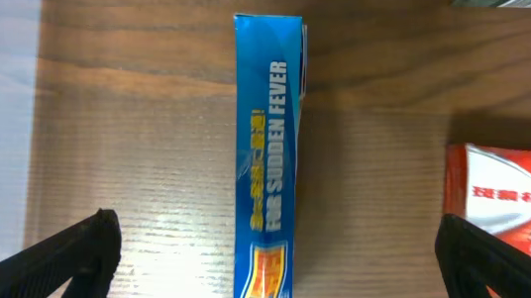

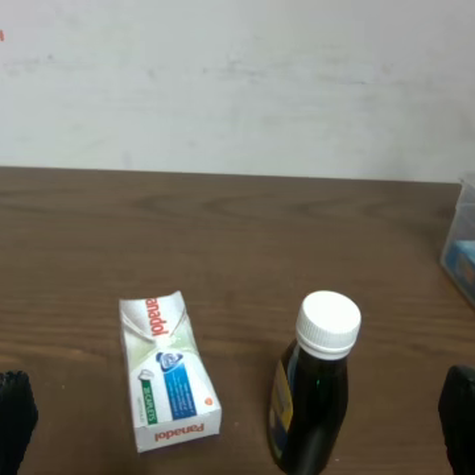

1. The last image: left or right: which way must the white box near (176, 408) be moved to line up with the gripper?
right
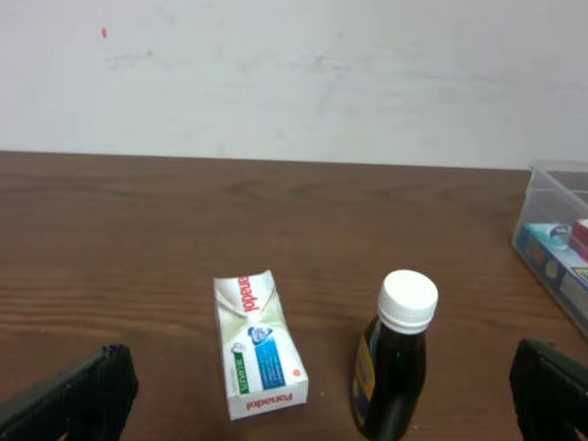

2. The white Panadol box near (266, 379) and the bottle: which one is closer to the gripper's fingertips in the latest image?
the bottle
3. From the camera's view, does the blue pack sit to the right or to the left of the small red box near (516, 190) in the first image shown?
left
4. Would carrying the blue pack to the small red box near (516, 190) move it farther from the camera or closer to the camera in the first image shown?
farther
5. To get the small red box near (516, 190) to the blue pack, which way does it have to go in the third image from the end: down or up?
up
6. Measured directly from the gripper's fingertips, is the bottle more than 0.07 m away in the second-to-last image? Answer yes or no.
yes
